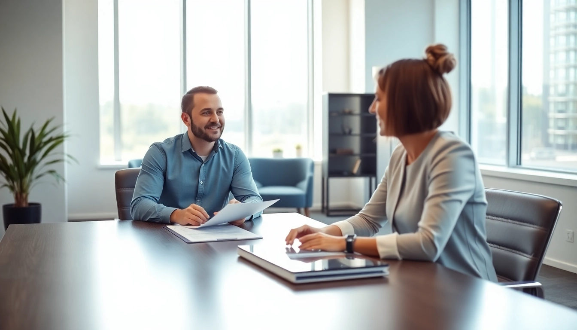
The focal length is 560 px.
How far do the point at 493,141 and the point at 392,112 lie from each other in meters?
4.73

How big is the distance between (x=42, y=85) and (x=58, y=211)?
1.35m

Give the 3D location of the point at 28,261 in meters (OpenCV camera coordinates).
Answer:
(-0.71, 0.26, 1.53)

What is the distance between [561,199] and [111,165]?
489 centimetres

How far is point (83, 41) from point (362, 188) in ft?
12.7

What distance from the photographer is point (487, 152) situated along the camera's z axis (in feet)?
19.6

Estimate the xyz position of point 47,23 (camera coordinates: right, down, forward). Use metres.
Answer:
(-2.54, -1.49, 5.87)

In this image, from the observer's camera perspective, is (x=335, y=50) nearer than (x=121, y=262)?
No

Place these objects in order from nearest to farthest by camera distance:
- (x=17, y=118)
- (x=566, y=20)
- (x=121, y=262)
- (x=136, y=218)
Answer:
(x=121, y=262) → (x=136, y=218) → (x=566, y=20) → (x=17, y=118)

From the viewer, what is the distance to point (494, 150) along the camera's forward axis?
582cm

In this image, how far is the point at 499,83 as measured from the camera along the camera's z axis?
570 cm

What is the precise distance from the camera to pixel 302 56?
25.0 ft

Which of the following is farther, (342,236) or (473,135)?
(473,135)

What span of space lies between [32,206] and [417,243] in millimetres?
4612

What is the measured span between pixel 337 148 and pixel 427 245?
5.67m

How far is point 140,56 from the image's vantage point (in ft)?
23.0

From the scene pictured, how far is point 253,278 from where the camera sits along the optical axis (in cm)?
133

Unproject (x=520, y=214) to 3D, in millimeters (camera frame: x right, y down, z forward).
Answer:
(696, 148, 1673)

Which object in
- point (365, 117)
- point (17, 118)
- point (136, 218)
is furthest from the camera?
point (365, 117)

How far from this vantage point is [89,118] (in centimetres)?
667

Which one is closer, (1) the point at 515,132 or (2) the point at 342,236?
(2) the point at 342,236

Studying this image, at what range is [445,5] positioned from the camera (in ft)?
22.0

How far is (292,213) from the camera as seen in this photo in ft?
8.07
